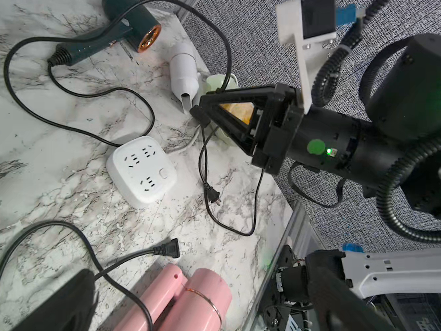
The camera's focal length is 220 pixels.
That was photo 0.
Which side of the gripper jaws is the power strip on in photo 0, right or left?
Left
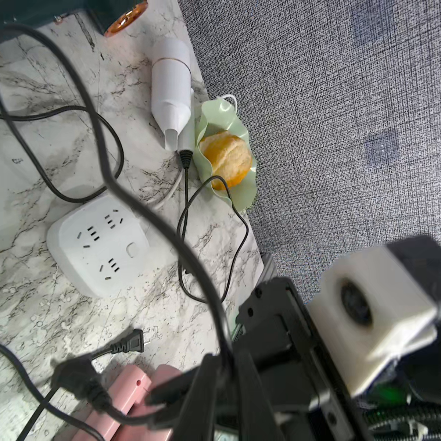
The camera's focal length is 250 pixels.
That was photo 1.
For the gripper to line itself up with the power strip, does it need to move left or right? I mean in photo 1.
Left
